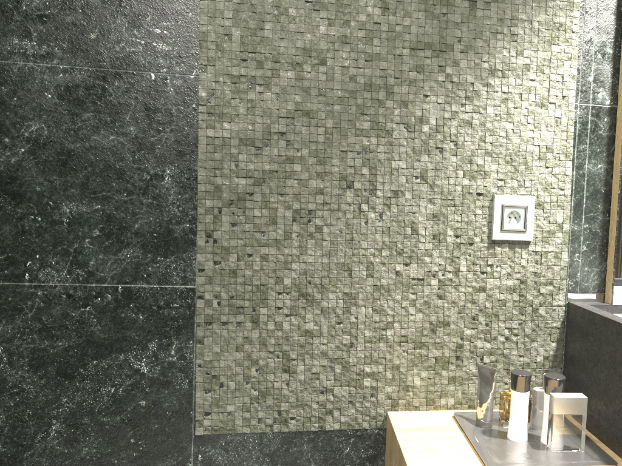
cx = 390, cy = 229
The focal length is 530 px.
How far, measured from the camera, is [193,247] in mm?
1398

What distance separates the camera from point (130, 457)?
141cm

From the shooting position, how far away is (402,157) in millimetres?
1465

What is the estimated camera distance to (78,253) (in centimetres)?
136

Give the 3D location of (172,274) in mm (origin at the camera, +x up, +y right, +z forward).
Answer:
(-120, -574, 1394)

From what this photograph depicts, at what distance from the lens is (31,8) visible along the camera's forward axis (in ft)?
4.28

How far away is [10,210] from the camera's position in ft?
4.35

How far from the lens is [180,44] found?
136cm

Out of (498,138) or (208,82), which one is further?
(498,138)

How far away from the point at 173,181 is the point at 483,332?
3.10 ft

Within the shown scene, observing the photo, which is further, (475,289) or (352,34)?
(475,289)

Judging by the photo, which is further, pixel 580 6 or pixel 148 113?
pixel 580 6

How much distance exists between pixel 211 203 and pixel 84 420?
654 mm

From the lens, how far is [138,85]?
1.35 m

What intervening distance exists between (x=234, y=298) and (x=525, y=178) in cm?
88

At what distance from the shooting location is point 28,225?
1.33 m

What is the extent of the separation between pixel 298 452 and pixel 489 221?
2.75 ft

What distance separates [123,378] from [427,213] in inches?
36.2

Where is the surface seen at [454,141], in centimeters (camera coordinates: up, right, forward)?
(25, 18, 149)

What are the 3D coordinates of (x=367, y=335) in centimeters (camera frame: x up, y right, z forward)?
(-30, -6, 148)

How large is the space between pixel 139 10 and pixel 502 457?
1419mm
